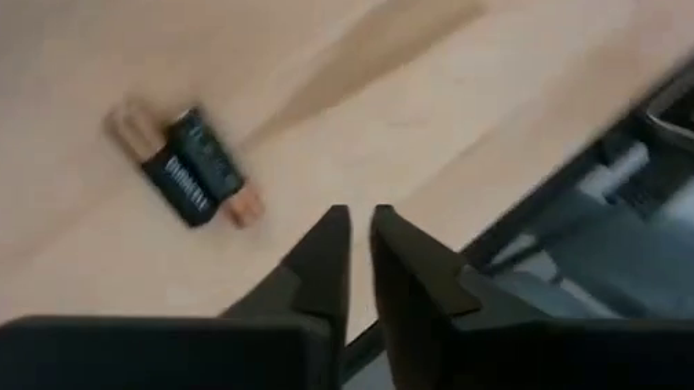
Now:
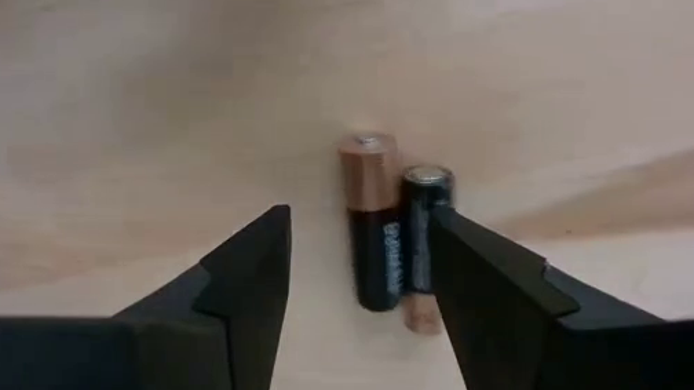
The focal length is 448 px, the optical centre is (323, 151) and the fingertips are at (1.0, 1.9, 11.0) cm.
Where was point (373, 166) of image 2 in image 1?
[131, 127]
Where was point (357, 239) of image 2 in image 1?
[156, 182]
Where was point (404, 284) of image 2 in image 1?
[209, 198]
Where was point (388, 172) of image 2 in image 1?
[145, 126]
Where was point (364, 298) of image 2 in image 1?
[186, 222]
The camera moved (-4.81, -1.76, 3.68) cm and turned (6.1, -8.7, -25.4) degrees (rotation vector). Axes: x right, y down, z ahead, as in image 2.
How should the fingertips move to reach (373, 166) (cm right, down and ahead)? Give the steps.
In image 1: (131, 127)
Lens distortion: small
With the camera's turn undone = (131, 127) rotated by (-6.1, 8.7, 25.4) degrees = (223, 112)
Parallax in x = 223 - 373 = -150 px
Pixels from centre = 223 - 323 = -100 px
Depth = (focal length × move right - pixels from centre × move ahead) / parallax = (448 × (-4.81) - (-100) × 3.68) / (-150) = (-2154.88 - (-368)) / (-150) = -1786.88 / (-150) = 11.9 cm
Right of the camera = (x - centre x) × depth / focal length = (373 - 323) × 11.9 / 448 = 1.3 cm
Down from the camera = (y - centre y) × depth / focal length = (166 - 151) × 11.9 / 448 = 0.4 cm
Offset = (right, down, depth) - fingertips = (1.3, 0.4, 11.9) - (1.0, 1.9, 11.0) = (0.3, -1.5, 0.9) cm
If I closed now, would that point be between the fingertips? maybe
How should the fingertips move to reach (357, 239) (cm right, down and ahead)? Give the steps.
In image 1: (156, 182)
Lens distortion: small
With the camera's turn undone = (156, 182) rotated by (-6.1, 8.7, 25.4) degrees = (220, 169)
Parallax in x = 220 - 357 = -137 px
Pixels from centre = 220 - 323 = -103 px
Depth = (focal length × move right - pixels from centre × move ahead) / parallax = (448 × (-4.81) - (-103) × 3.68) / (-137) = (-2154.88 - (-379.04)) / (-137) = -1775.84 / (-137) = 13.0 cm
Right of the camera = (x - centre x) × depth / focal length = (357 - 323) × 13.0 / 448 = 1.0 cm
Down from the camera = (y - centre y) × depth / focal length = (239 - 151) × 13.0 / 448 = 2.6 cm
Offset = (right, down, depth) - fingertips = (1.0, 2.6, 13.0) - (1.0, 1.9, 11.0) = (0.0, 0.7, 2.0) cm
If I closed now, would that point be between the fingertips? no
